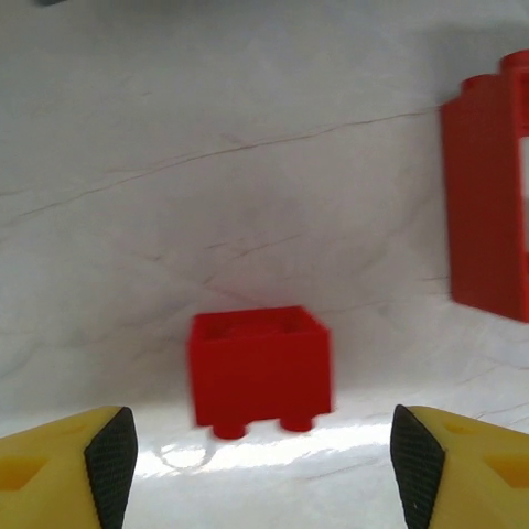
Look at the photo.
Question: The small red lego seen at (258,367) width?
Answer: I'd say 3.1 cm.

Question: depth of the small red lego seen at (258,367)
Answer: Estimated at 9.3 cm.

